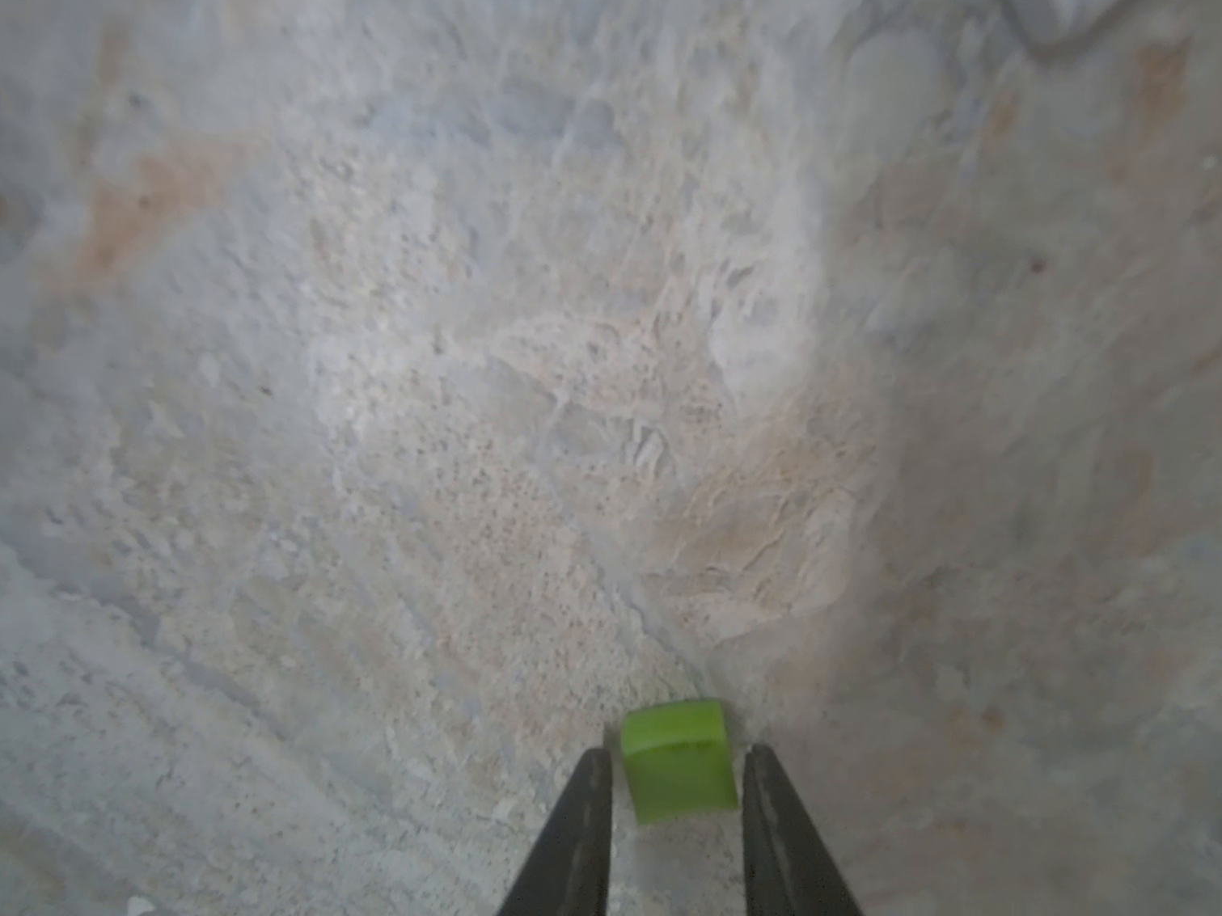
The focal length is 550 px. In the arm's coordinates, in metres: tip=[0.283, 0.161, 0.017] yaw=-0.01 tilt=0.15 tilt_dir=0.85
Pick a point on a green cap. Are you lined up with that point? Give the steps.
Green cap: pixel (679, 772)
Where the gripper would land: (679, 769)
Gap right in the picture ≈ 0.000 m
Gap up in the picture ≈ 0.002 m
Picture right, in the arm's axes = (cos(yaw), sin(yaw)) = (cos(-0.01), sin(-0.01)) = (1.000, -0.010)
Picture up, in the arm's axes = (-sin(yaw), cos(yaw)) = (0.010, 1.000)
Move = gap right × picture right + gap up × picture up = 0.000 × (1.000, -0.010) + 0.002 × (0.010, 1.000) = (0.000, 0.002) m
Goal = tip + move = (0.283, 0.161) + (0.000, 0.002) = (0.283, 0.163) m
Distance to move = √(0.000² + 0.002²) = 0.002 m
Lined up (within 0.02 m)? 0.002 < 0.02, so yes
